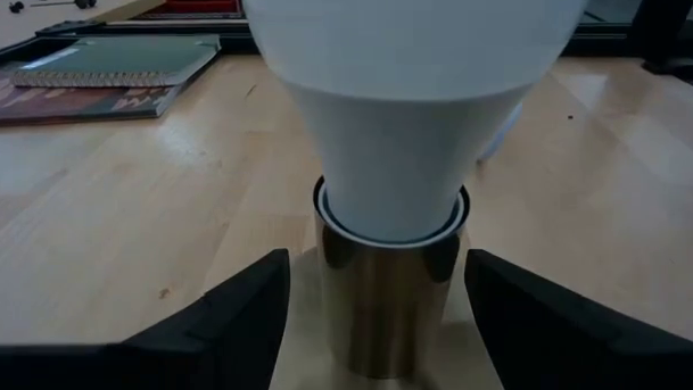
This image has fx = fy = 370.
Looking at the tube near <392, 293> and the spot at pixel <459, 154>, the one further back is the tube near <392, 293>.
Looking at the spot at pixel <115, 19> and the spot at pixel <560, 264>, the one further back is the spot at pixel <115, 19>.
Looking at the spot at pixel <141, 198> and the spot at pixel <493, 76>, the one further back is the spot at pixel <141, 198>.
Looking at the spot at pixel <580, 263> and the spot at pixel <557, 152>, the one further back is the spot at pixel <557, 152>.
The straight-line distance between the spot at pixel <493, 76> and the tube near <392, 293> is 6.6 centimeters.
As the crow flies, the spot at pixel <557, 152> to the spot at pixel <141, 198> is 28.3 centimeters.
